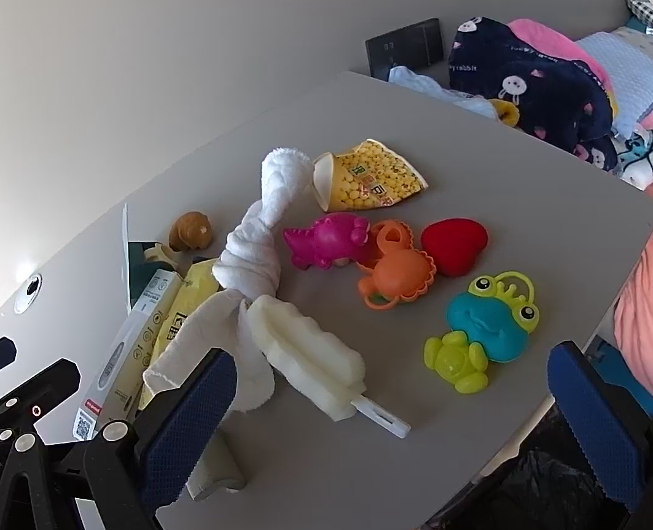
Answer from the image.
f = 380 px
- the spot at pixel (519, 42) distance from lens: 486 mm
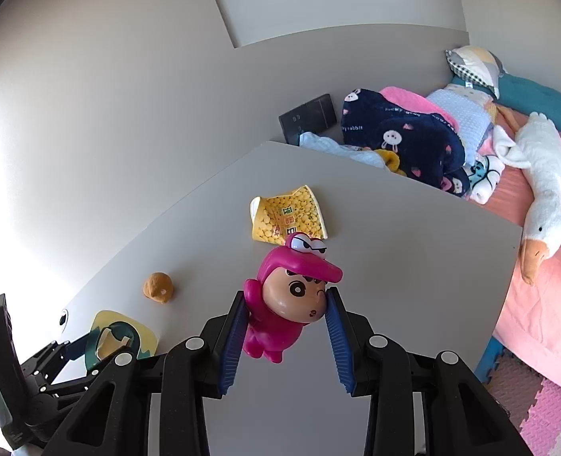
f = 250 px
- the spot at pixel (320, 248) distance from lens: 119 mm
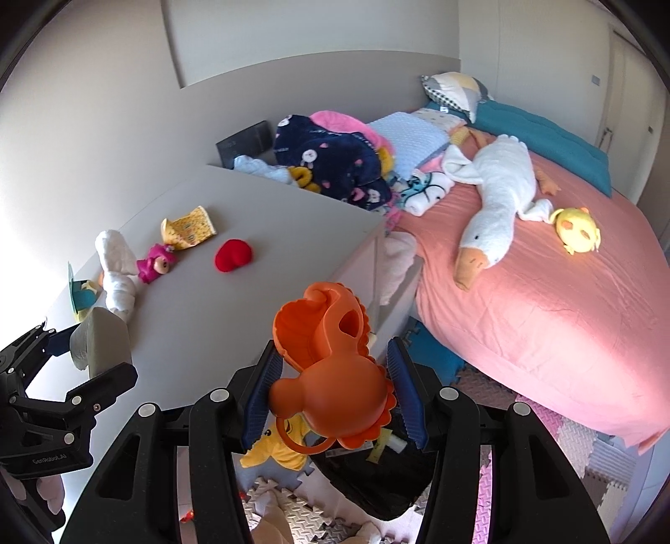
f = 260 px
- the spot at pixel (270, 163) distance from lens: 693 mm
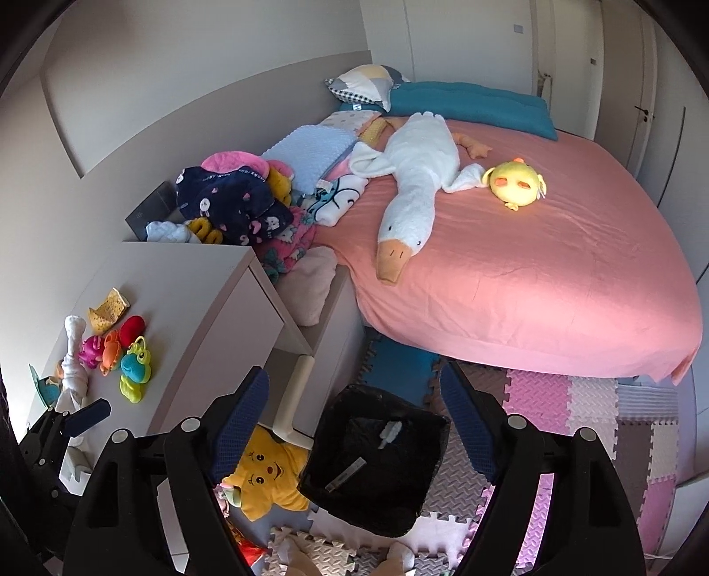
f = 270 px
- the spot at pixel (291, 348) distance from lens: 584 mm
